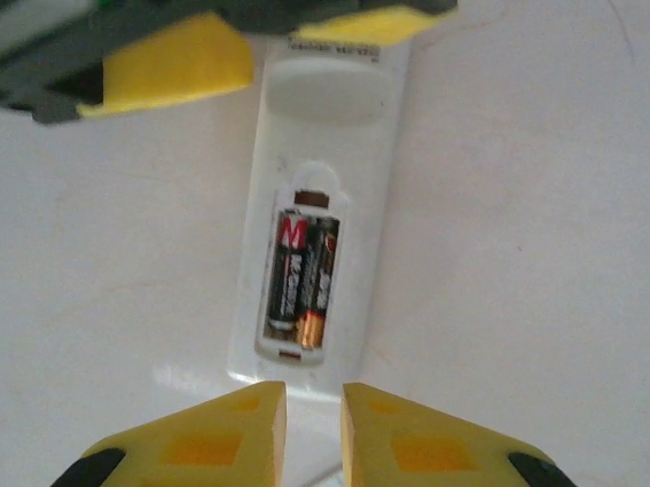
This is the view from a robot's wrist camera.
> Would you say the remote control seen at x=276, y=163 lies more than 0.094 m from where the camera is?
Yes
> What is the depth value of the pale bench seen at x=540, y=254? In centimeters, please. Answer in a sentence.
Looking through the camera, the pale bench seen at x=540, y=254 is about 16.2 cm away.
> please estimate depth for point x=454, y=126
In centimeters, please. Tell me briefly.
Point x=454, y=126 sits 16.1 cm from the camera.
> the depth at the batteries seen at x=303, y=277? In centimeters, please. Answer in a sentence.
The batteries seen at x=303, y=277 appears at a camera distance of 15.6 cm.
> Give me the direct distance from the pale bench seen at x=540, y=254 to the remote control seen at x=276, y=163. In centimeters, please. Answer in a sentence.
As the crow flies, the pale bench seen at x=540, y=254 to the remote control seen at x=276, y=163 is 9.8 cm.
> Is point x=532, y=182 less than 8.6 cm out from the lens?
No
